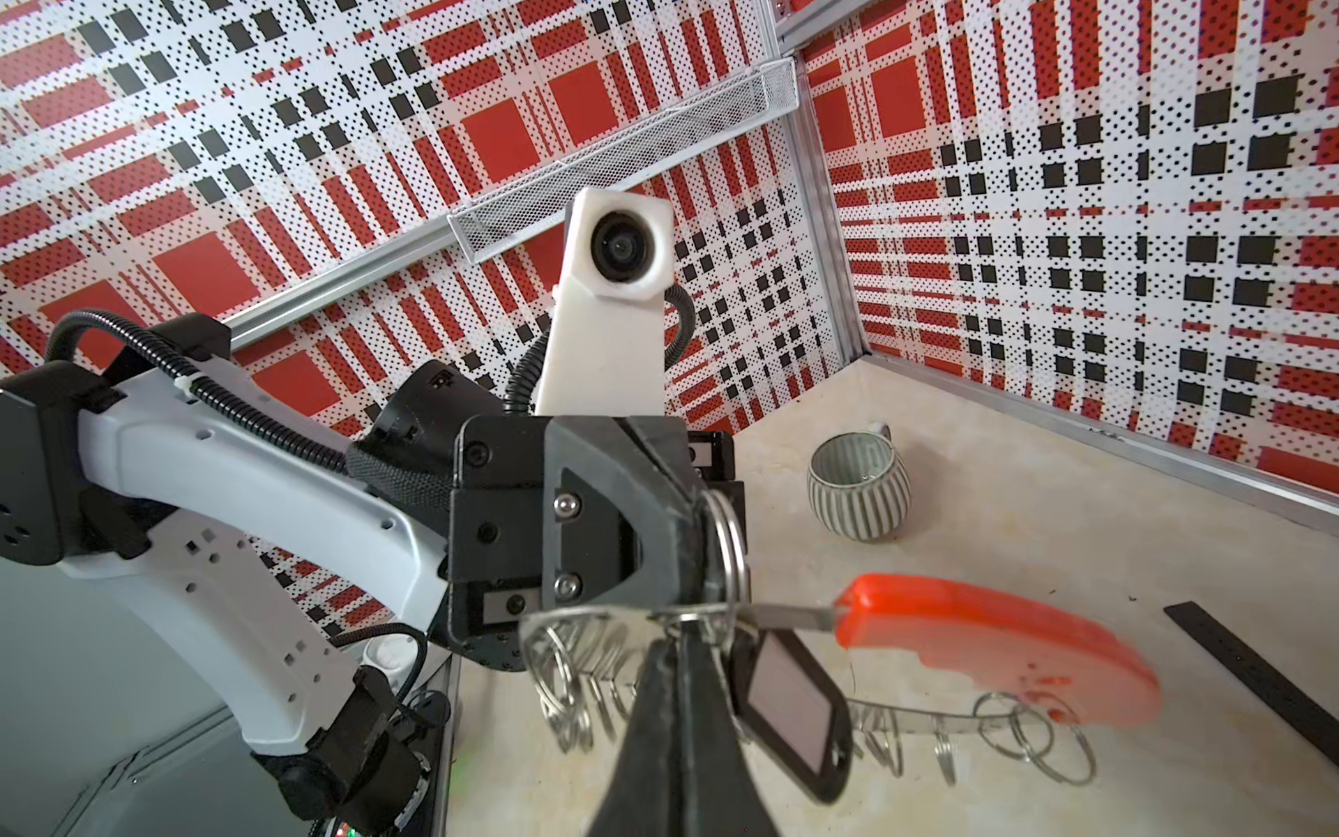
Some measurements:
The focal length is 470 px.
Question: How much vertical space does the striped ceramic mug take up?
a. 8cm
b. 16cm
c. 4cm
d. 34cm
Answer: a

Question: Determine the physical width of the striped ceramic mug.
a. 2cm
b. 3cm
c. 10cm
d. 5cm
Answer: c

